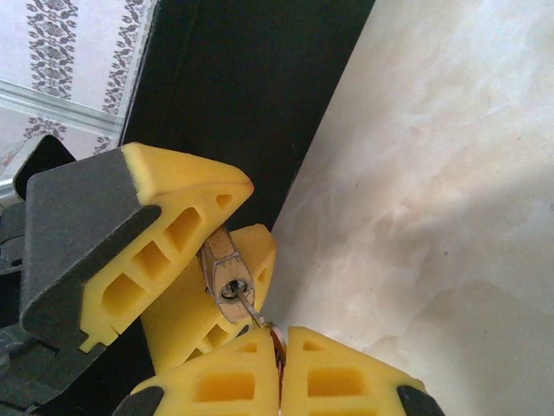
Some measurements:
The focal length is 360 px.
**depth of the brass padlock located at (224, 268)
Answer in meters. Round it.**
0.11 m.

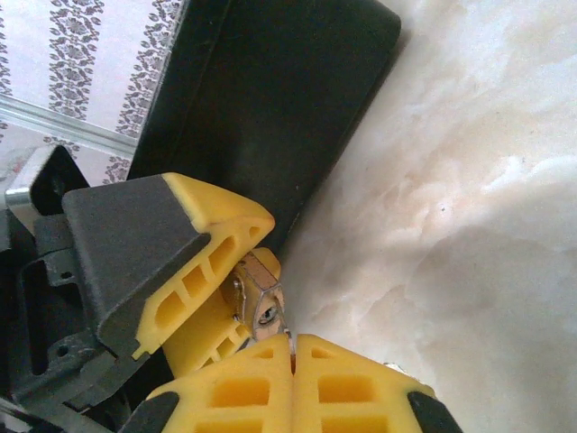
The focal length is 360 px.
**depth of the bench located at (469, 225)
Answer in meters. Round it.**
0.11 m.

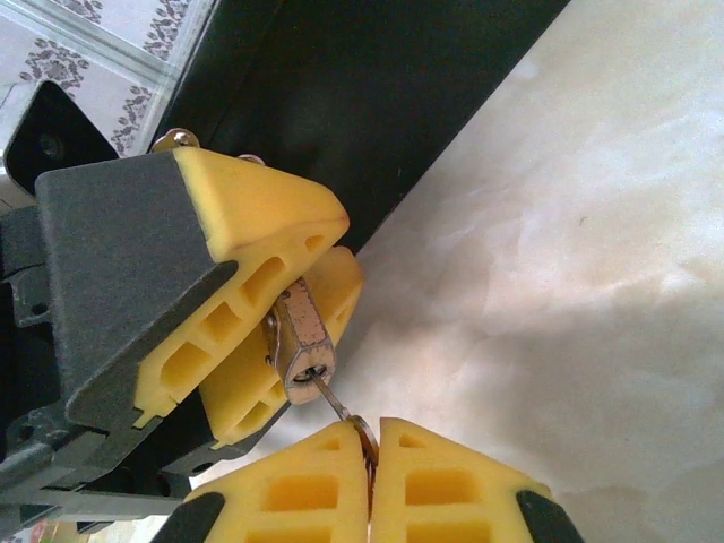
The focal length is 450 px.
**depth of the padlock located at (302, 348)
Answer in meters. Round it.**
0.10 m.

